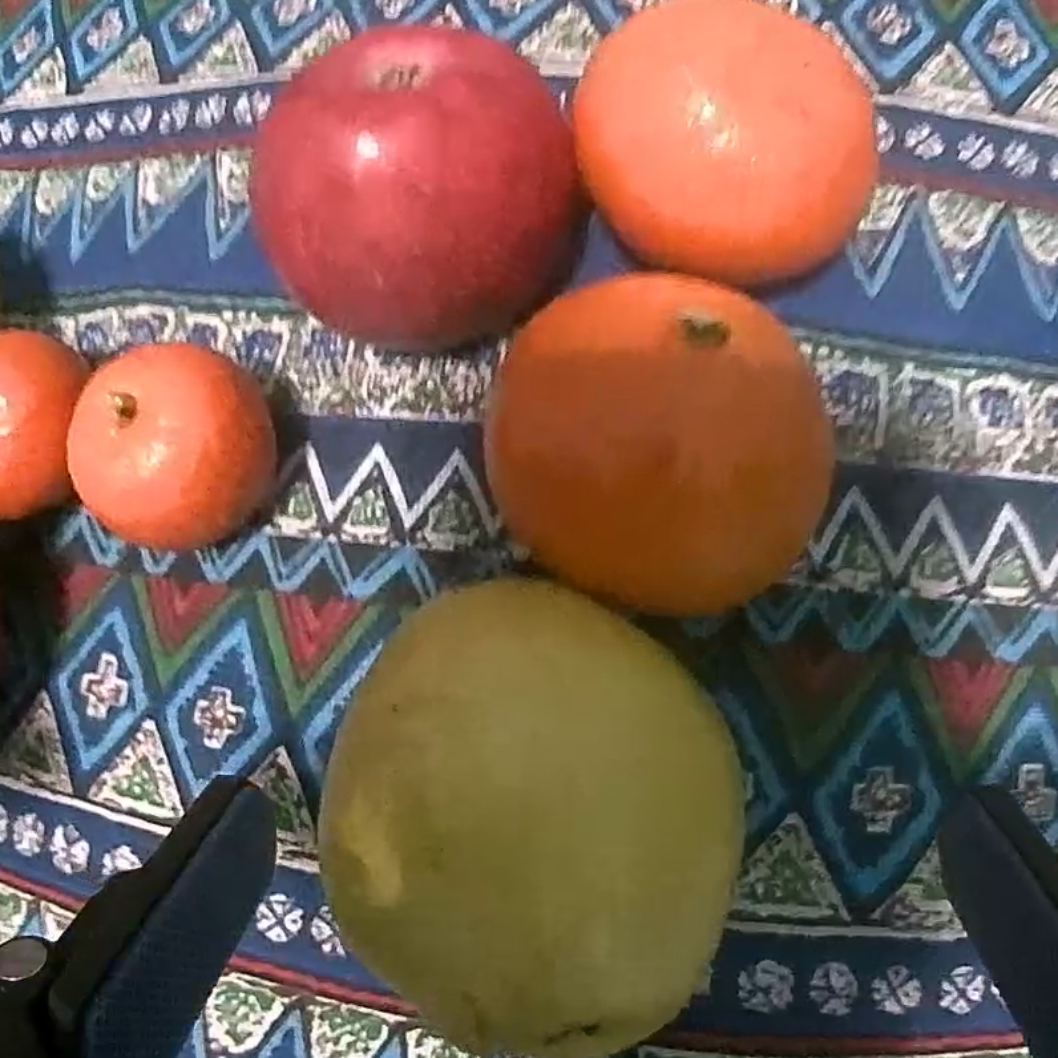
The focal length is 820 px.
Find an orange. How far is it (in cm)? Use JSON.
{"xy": [655, 427], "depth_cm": 12.6}
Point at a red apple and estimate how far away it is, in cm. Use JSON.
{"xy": [420, 200], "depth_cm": 13.3}
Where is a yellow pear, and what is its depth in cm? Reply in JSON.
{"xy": [530, 806], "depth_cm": 10.5}
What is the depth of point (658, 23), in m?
0.14
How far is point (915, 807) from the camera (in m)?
0.16
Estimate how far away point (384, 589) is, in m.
0.17
